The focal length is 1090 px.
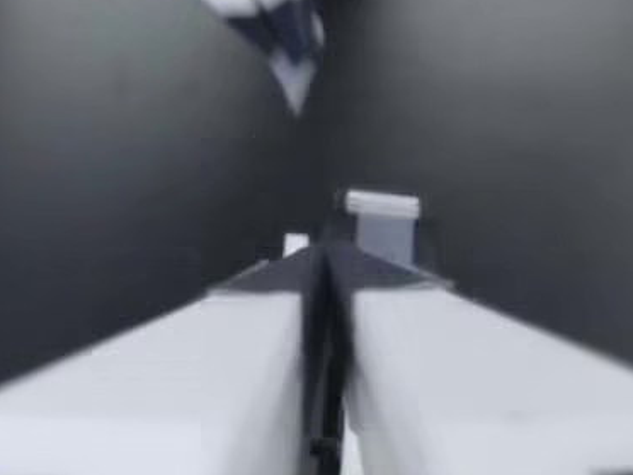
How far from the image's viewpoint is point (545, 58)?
537 mm

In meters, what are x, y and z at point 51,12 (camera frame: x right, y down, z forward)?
(-0.130, -0.111, 0.537)

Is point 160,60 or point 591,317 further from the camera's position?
point 160,60

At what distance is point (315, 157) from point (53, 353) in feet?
0.479

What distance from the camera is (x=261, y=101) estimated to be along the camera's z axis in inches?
19.71

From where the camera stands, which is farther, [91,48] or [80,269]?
[91,48]

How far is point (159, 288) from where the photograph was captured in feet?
1.379

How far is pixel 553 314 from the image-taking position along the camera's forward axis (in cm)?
42.4

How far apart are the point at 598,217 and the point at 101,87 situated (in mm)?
231

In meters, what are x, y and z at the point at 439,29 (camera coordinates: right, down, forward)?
(0.062, -0.105, 0.548)

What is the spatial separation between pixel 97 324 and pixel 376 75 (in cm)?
19.1

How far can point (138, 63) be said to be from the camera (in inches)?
20.21

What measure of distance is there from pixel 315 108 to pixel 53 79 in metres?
0.121

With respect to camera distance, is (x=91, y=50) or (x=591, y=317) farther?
(x=91, y=50)

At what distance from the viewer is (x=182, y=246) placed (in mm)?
437

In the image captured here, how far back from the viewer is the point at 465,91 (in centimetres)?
51.5

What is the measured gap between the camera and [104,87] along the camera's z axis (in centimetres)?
50.1

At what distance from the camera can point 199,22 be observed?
538 mm

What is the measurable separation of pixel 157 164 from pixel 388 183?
100 millimetres

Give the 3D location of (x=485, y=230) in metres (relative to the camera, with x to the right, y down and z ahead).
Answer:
(0.071, -0.003, 0.452)

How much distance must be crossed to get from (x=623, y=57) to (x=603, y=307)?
0.558ft
